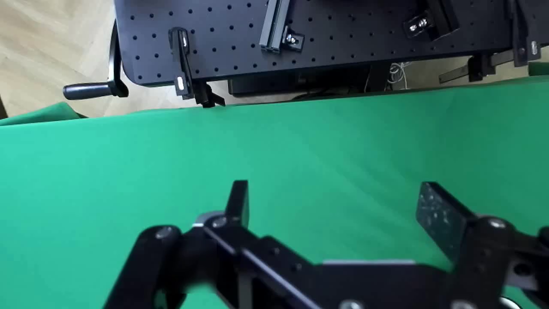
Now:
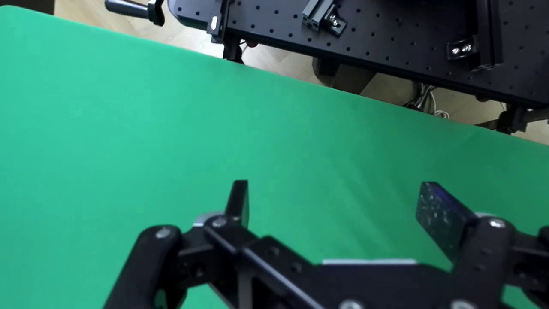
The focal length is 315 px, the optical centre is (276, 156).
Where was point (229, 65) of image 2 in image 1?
[208, 113]
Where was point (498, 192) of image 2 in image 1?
[489, 142]
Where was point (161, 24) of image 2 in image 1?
[126, 95]
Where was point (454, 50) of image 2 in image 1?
[412, 28]
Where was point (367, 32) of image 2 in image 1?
[325, 37]
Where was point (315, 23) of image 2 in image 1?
[275, 48]
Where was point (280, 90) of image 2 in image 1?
[265, 120]
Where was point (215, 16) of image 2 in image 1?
[179, 76]
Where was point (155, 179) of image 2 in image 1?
hidden
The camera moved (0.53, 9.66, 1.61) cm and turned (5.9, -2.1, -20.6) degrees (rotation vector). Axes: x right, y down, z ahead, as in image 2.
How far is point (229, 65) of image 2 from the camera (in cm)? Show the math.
In image 1: (208, 113)
Lens distortion: small
Corrected for the turn = (208, 113) rotated by (-5.9, 2.1, 20.6) degrees = (234, 127)
Shift in y = 127 - 65 = 62 px
Pixels from centre = 127 - 156 = -29 px
Depth = (focal length * move down - pixels from centre * move ahead) / shift = (315 * 9.66 - (-29) * 1.61) / 62 = (3042.9 - (-46.69)) / 62 = 3089.59 / 62 = 49.8 cm
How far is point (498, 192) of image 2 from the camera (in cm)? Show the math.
In image 1: (489, 142)
Lens distortion: small
Corrected for the turn = (489, 142) rotated by (-5.9, 2.1, 20.6) degrees = (494, 255)
Shift in y = 255 - 192 = 63 px
Pixels from centre = 255 - 156 = 99 px
Depth = (focal length * move down - pixels from centre * move ahead) / shift = (315 * 9.66 - 99 * 1.61) / 63 = (3042.9 - 159.39) / 63 = 2883.51 / 63 = 45.8 cm
